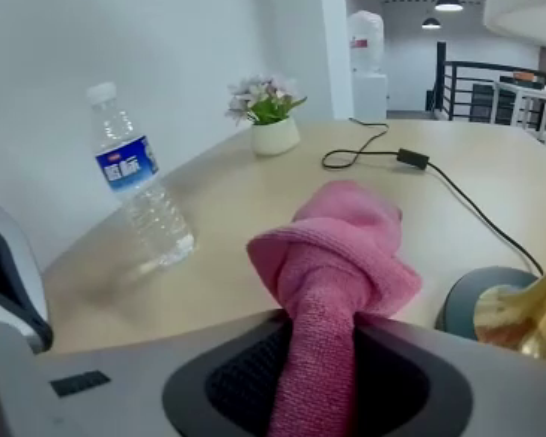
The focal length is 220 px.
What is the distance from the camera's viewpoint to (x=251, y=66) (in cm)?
84.1

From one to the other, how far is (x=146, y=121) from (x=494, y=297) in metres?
0.74

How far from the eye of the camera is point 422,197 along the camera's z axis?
0.29 m

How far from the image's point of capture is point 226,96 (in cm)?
76.9

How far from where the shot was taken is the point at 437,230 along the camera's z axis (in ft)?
0.78

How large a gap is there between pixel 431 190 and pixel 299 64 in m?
0.98

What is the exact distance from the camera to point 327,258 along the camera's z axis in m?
0.10

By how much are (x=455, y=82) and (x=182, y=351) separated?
3706 mm

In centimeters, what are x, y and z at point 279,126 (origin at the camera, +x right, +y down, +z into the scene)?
(1.1, -22.7, 53.0)

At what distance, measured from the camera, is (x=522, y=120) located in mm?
1748

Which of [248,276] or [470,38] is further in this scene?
[470,38]

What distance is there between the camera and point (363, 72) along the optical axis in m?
1.44

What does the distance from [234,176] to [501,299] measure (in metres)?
0.49

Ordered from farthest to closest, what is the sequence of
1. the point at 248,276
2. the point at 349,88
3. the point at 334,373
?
the point at 349,88, the point at 248,276, the point at 334,373

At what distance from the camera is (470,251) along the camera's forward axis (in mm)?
197

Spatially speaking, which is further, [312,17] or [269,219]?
[312,17]

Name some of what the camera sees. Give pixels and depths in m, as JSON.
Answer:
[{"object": "pink cloth", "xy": [331, 248], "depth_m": 0.096}]

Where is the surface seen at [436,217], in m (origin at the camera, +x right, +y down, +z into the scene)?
(0.221, 0.001, 0.256)
